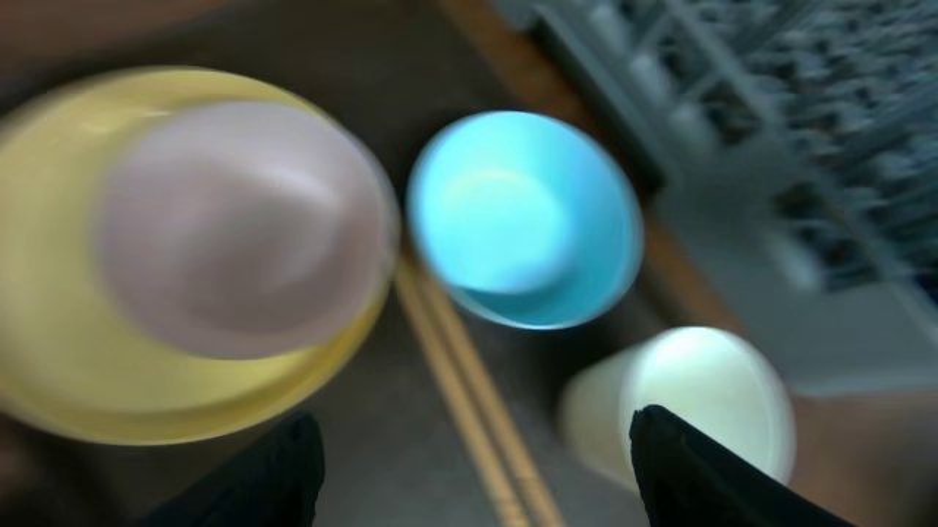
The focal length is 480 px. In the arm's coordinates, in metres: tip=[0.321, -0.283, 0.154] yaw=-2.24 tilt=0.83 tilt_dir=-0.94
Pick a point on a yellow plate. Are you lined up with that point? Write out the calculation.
Yellow plate: pixel (98, 382)
Where the gripper would land, going straight down: (379, 429)
Gap right in the picture ~ -0.125 m
Gap up in the picture ~ 0.017 m
Picture right, in the arm's axes = (cos(yaw), sin(yaw)) = (cos(-2.24), sin(-2.24)) = (-0.620, -0.784)
Picture up, in the arm's axes = (-sin(yaw), cos(yaw)) = (0.784, -0.620)
Move = gap right * picture right + gap up * picture up = -0.125 * (-0.620, -0.784) + 0.017 * (0.784, -0.620) = (0.091, 0.087) m
New position = tip + move = (0.321, -0.283) + (0.091, 0.087) = (0.412, -0.196) m
Distance to move = sqrt(0.091**2 + 0.087**2) = 0.126 m
Lined up (within 0.02 m)? 0.126 >= 0.02, so no
